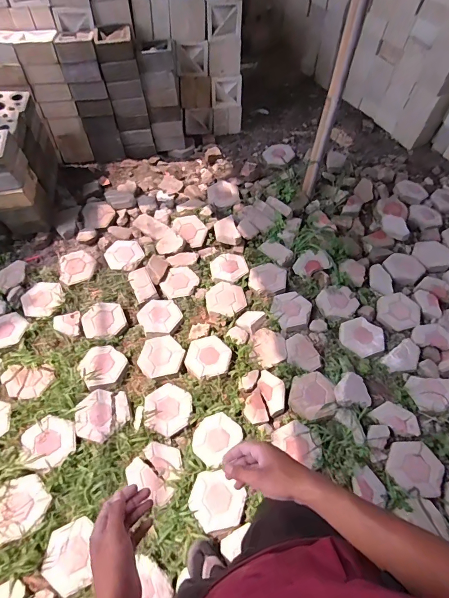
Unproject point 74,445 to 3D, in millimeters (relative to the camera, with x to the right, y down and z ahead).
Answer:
(-601, 586, 1414)

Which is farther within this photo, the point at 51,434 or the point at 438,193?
the point at 438,193

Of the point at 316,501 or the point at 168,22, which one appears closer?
the point at 316,501

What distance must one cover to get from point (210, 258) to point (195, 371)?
0.687m

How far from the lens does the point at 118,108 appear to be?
86.89 inches

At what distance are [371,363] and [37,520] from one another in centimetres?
149.6

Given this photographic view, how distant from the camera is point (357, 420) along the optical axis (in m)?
1.464

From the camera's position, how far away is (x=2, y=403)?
4.895 ft

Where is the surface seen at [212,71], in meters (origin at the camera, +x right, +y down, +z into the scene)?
(-0.080, -1.471, 2.288)

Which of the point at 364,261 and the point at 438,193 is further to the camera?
the point at 438,193

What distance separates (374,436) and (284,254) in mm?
1006

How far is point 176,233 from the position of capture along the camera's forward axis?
2033mm

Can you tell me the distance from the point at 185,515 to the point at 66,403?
2.158 feet

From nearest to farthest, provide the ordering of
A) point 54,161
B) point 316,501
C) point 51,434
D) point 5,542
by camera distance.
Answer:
point 316,501
point 5,542
point 51,434
point 54,161

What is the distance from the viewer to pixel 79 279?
6.096ft

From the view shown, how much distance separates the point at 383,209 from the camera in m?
2.198

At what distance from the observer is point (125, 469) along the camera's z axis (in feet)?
4.527

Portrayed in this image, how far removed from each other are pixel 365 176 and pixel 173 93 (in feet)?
4.315

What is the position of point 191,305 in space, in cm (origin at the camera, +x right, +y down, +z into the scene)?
(-16.7, 3.1, 181.5)

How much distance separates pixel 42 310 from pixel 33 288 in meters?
0.151

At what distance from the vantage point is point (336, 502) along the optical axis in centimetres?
45.4

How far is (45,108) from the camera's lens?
2139 millimetres

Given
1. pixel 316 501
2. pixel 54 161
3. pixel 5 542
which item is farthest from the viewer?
pixel 54 161
